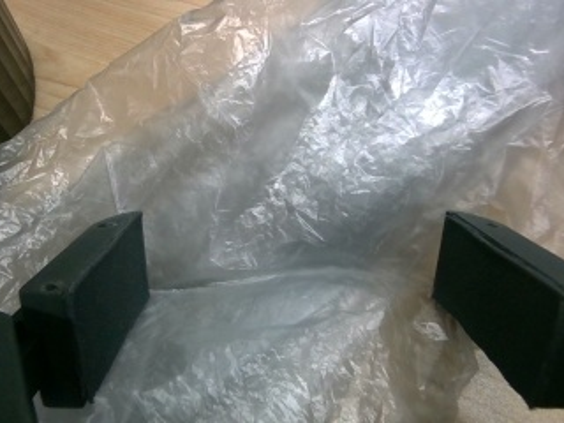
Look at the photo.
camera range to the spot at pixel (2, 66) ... 0.11 m
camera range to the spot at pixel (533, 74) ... 0.13 m
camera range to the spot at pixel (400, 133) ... 0.11 m
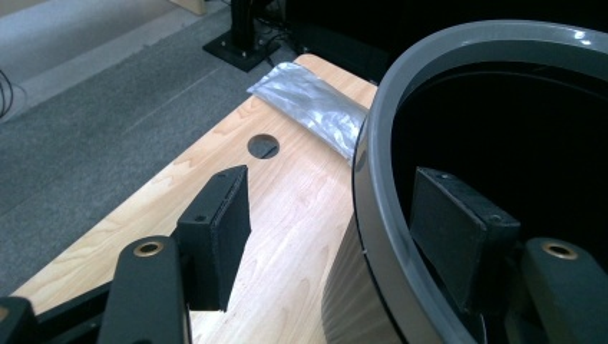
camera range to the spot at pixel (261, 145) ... 0.48 m
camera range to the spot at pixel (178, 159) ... 0.45 m
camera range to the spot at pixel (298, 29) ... 1.53 m
